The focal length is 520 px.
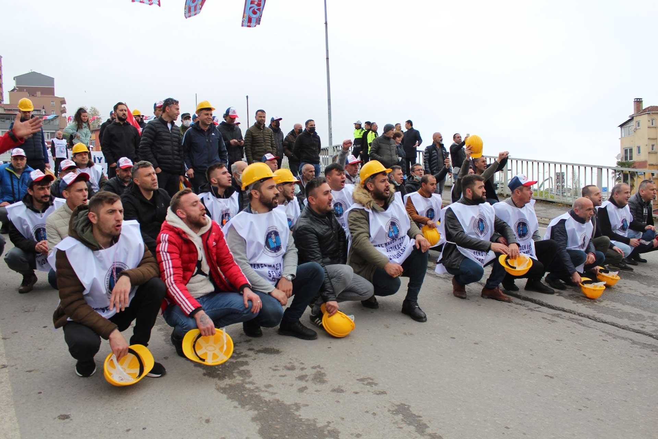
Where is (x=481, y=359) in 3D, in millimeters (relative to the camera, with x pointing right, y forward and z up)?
(1212, 4141, -1114)

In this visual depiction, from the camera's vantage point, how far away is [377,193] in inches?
210

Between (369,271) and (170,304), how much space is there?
2105 mm

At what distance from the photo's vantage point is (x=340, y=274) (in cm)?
476

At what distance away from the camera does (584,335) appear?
484cm

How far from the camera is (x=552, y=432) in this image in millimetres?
3043

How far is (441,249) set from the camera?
25.8 ft

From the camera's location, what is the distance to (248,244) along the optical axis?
4.56m

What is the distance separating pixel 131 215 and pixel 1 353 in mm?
1769

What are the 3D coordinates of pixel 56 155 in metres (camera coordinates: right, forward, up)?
(-6.77, 12.95, 1.59)

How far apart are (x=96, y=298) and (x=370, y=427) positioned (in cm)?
209

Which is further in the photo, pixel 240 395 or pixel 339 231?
pixel 339 231

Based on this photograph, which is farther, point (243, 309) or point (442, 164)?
point (442, 164)

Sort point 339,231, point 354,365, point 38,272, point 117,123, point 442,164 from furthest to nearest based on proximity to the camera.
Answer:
point 442,164, point 117,123, point 38,272, point 339,231, point 354,365

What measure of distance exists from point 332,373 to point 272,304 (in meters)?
0.81

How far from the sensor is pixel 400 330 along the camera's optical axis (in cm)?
484

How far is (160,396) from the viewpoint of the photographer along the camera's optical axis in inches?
136

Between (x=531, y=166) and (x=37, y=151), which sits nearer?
(x=37, y=151)

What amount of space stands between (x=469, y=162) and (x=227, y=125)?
5.31 m

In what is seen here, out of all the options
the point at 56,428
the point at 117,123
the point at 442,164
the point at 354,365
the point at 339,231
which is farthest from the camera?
the point at 442,164

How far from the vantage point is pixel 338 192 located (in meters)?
7.34

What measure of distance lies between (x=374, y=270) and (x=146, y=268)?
235cm

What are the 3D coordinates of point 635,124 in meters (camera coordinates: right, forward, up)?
(31.56, 53.66, 9.74)
